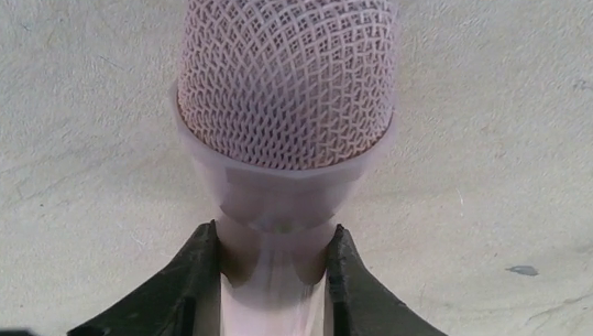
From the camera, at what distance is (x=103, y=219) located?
168 millimetres

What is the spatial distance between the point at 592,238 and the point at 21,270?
0.740ft

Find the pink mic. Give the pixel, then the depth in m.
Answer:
(286,51), 0.078 m

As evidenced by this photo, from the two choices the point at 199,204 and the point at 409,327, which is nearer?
the point at 409,327

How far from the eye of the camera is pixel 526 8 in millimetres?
118

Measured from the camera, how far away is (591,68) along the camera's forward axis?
131 mm

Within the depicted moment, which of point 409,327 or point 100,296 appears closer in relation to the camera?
point 409,327

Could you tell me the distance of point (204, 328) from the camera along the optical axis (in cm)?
10.9

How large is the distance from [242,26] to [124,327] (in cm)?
5.1

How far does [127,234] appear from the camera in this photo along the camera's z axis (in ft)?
0.572

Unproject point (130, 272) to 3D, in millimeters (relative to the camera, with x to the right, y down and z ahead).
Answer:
(-66, 42, 190)

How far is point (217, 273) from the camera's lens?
12.4 cm

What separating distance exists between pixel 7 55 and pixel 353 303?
10.8cm

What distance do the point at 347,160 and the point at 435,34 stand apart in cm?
5.3

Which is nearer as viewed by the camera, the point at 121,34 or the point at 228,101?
the point at 228,101

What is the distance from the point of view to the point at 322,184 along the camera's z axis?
0.093 metres

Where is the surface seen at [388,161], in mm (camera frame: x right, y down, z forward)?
(30, -2, 153)

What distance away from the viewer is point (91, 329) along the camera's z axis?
74mm
